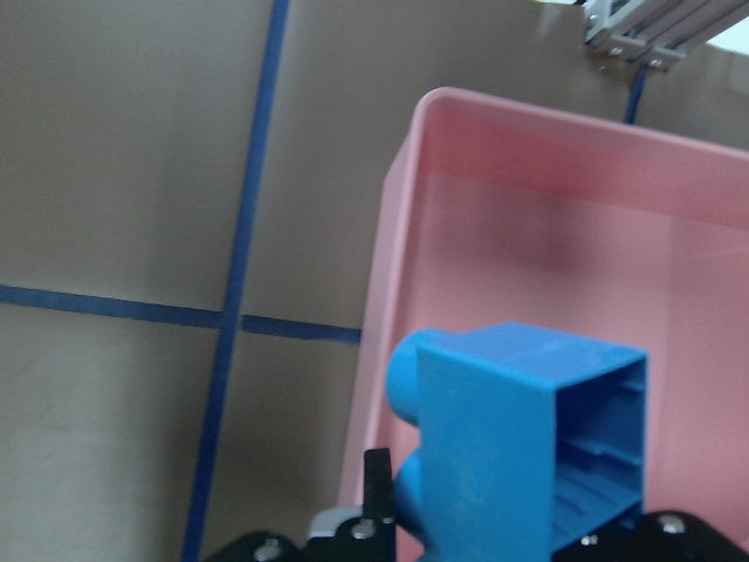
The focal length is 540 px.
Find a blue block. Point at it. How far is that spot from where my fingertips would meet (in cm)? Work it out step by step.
Where the fingertips would meet: pixel (419, 478), depth ≈ 16.0 cm
Blue block: pixel (529, 415), depth ≈ 9.9 cm
Forward = object depth − fingertip depth = 9.9 − 16.0 = -6.1 cm
Right of the fingertips ≈ 1.5 cm
Down from the fingertips ≈ -3.3 cm
Distance = √(forward² + right² + down²) = √((-6.1)² + 1.5² + (-3.3)²) = 7.1 cm
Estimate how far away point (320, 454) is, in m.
0.332
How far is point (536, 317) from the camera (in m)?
0.359
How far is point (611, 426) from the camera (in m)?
0.123
